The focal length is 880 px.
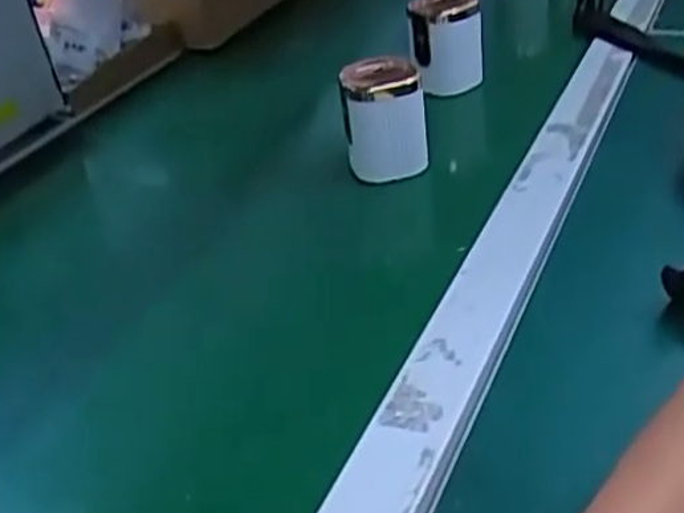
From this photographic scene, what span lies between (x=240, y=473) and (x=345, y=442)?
0.086 m

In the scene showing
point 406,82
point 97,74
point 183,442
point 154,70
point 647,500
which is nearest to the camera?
point 647,500

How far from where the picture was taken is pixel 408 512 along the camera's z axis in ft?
1.207

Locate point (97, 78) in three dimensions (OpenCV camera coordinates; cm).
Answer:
(-22.2, -16.2, 80.9)

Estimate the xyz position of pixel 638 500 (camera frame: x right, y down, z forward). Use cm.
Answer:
(10.0, 8.2, 29.6)

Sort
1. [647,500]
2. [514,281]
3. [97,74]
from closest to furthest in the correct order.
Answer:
[647,500] < [514,281] < [97,74]

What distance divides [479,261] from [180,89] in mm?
513

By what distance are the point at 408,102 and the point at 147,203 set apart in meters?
0.376

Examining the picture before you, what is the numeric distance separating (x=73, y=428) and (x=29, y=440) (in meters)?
0.034

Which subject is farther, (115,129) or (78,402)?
(115,129)

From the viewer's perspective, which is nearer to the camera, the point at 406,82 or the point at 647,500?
the point at 647,500

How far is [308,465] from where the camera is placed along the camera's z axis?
2.310ft

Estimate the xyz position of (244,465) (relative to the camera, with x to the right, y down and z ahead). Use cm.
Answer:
(-7.6, 16.4, 69.2)

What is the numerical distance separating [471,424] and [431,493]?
4.5 cm

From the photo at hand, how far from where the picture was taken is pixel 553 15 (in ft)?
3.474

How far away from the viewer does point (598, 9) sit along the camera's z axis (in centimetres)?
84.8

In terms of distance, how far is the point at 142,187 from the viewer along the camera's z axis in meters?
0.889

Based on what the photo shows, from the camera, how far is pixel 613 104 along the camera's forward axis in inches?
26.79

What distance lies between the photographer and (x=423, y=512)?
370 millimetres

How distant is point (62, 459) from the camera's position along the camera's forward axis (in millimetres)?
673

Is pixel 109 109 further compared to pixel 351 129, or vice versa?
pixel 109 109

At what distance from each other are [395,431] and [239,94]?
2.119 ft

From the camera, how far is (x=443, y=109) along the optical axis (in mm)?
765
